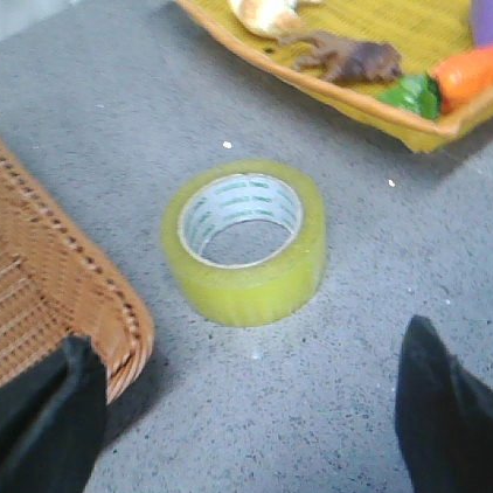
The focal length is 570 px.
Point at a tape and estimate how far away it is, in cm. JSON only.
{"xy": [243, 294], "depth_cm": 34.9}
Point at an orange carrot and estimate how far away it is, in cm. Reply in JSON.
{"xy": [464, 75], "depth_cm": 42.5}
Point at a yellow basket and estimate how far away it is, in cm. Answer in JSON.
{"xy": [430, 29], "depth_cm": 53.7}
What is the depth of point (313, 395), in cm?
34.4
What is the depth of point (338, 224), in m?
0.422
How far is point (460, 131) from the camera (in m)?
0.413
